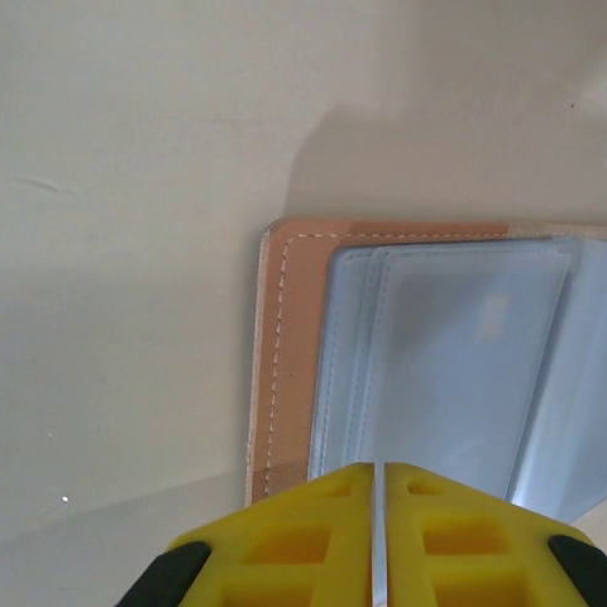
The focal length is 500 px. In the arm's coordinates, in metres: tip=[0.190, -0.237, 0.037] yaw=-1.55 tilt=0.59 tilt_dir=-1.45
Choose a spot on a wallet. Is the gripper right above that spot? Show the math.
Wallet: pixel (492, 354)
Where the gripper would land: (342, 448)
Offset right in the image ≈ 0.041 m
Offset up in the image ≈ 0.011 m
Image right, in the arm's axes = (cos(yaw), sin(yaw)) = (cos(-1.55), sin(-1.55)) = (0.021, -1.000)
Image up, in the arm's axes = (-sin(yaw), cos(yaw)) = (1.000, 0.021)
Move = offset right × image right + offset up × image up = 0.041 × (0.021, -1.000) + 0.011 × (1.000, 0.021) = (0.012, -0.041) m
New position = tip + move = (0.190, -0.237) + (0.012, -0.041) = (0.202, -0.278) m
Length of the move = √(0.012² + (-0.041)²) = 0.043 m
Lined up (within 0.02 m)? 0.043 ≥ 0.02, so no
